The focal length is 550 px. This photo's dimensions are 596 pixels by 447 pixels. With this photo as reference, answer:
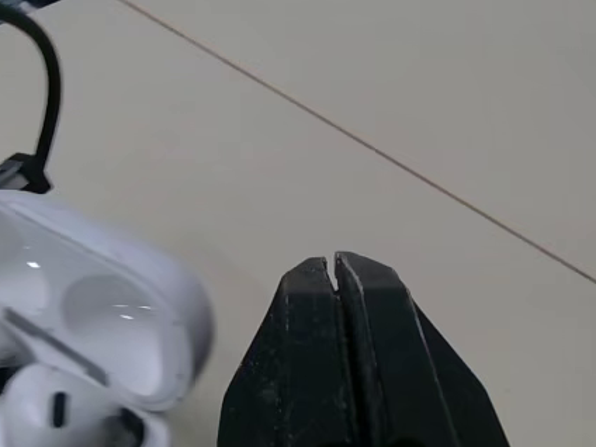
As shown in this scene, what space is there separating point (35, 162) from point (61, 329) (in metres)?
0.081

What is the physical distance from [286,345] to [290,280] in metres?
0.017

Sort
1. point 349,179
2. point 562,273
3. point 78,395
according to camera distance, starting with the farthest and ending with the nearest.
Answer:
1. point 349,179
2. point 562,273
3. point 78,395

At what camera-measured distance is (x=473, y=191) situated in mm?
307

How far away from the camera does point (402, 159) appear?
1.105 feet

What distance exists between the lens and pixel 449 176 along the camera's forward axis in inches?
12.59

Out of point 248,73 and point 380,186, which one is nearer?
point 380,186

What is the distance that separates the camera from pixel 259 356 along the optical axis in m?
0.071

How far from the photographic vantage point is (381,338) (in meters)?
0.069

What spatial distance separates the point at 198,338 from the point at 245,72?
0.400 meters

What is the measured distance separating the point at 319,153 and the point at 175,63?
7.71 inches

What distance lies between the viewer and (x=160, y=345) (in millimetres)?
79

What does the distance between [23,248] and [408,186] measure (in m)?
0.247

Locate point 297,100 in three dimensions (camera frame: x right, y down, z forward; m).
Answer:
(-0.001, -0.090, 0.403)

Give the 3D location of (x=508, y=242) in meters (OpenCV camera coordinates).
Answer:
(0.106, 0.010, 0.278)

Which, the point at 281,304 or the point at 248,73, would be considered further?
the point at 248,73

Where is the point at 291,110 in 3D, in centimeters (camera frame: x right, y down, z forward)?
(-0.5, -8.1, 39.5)

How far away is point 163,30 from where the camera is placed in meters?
0.528

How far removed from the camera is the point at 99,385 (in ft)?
0.297

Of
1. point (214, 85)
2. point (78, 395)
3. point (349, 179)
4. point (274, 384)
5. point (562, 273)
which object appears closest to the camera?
point (274, 384)

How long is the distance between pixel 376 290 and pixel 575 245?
9.01 inches

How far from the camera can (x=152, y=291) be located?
7.7cm

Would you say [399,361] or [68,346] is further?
[68,346]
